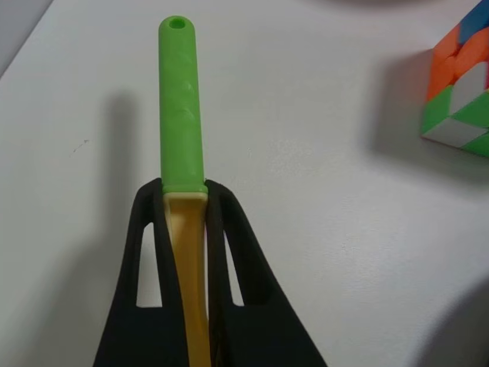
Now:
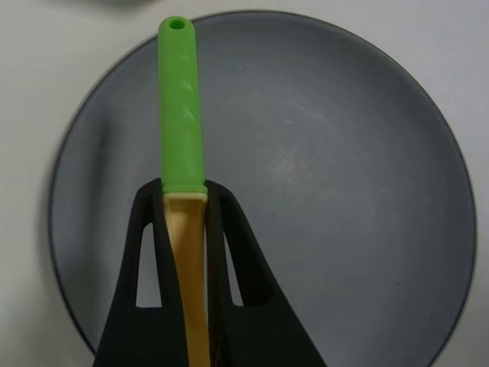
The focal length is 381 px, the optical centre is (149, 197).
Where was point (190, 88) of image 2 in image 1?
moved
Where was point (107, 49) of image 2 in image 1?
[464, 242]
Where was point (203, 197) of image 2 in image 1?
on the gripper
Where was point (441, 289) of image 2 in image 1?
out of view
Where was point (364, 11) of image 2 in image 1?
out of view
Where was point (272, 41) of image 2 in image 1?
out of view
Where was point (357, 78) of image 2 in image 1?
out of view
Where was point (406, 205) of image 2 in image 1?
out of view
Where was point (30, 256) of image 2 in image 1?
out of view
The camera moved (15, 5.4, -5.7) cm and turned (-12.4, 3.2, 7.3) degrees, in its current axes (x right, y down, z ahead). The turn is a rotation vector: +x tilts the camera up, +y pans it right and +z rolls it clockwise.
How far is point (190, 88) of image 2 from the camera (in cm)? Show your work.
Match in image 1: it moved, so can't triangulate
Depth: about 12.6 cm
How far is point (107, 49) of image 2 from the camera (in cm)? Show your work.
Match in image 1: (464, 242)
Lens distortion: small
With the camera's turn undone = (464, 242) rotated by (12.4, -3.2, -7.3) degrees = (430, 121)
Disparity in x = 430 - 107 = 323 px
Pixels from centre = 430 - 149 = 281 px
Depth = (focal length * move right - pixels from centre * move ahead) / disparity = (381 * 15 - 281 * (-5.7)) / 323 = (5715 - (-1601.7)) / 323 = 7316.7 / 323 = 22.7 cm
